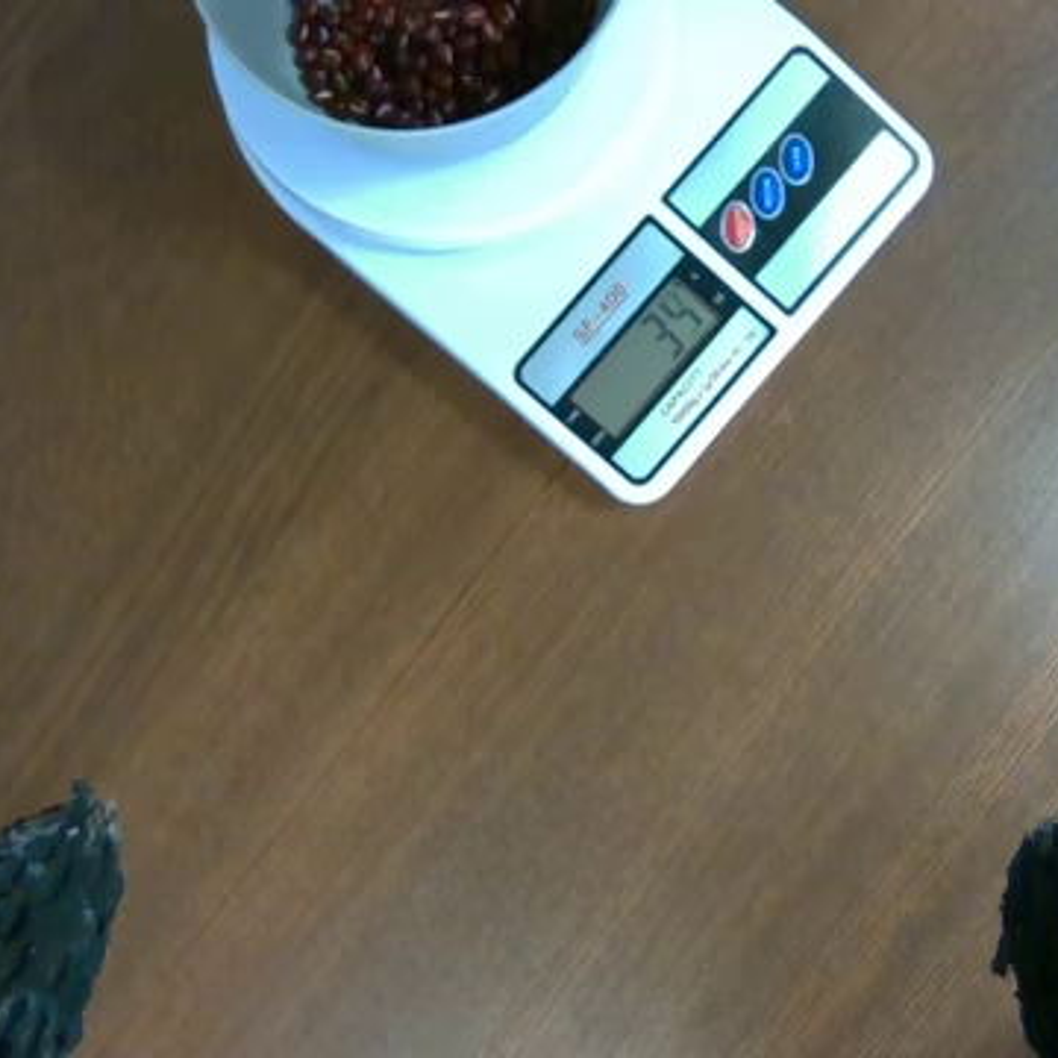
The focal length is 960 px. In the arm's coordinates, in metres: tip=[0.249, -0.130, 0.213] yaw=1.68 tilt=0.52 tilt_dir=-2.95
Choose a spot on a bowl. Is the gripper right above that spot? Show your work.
Bowl: at (415, 142)
Where the gripper would land: (605, 672)
Gap right in the image ≈ -0.050 m
Gap up in the image ≈ 0.143 m
Image right, in the arm's axes = (cos(yaw), sin(yaw)) = (cos(1.68), sin(1.68)) = (-0.109, 0.994)
Image up, in the arm's axes = (-sin(yaw), cos(yaw)) = (-0.994, -0.109)
Move = gap right * image right + gap up * image up = -0.050 * (-0.109, 0.994) + 0.143 * (-0.994, -0.109) = (-0.137, -0.065) m
New position = tip + move = (0.249, -0.130) + (-0.137, -0.065) = (0.112, -0.195) m
Length of the move = sqrt((-0.137)^2 + (-0.065)^2) = 0.152 m
Lined up (within 0.02 m)? 0.152 >= 0.02, so no
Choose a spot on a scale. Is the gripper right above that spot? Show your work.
Scale: at (618, 254)
Where the gripper would land: (605, 672)
Gap right in the image ≈ 0.004 m
Gap up in the image ≈ 0.133 m
Image right, in the arm's axes = (cos(yaw), sin(yaw)) = (cos(1.68), sin(1.68)) = (-0.109, 0.994)
Image up, in the arm's axes = (-sin(yaw), cos(yaw)) = (-0.994, -0.109)
Move = gap right * image right + gap up * image up = 0.004 * (-0.109, 0.994) + 0.133 * (-0.994, -0.109) = (-0.133, -0.011) m
New position = tip + move = (0.249, -0.130) + (-0.133, -0.011) = (0.116, -0.141) m
Length of the move = sqrt((-0.133)^2 + (-0.011)^2) = 0.133 m
Lined up (within 0.02 m)? 0.133 >= 0.02, so no
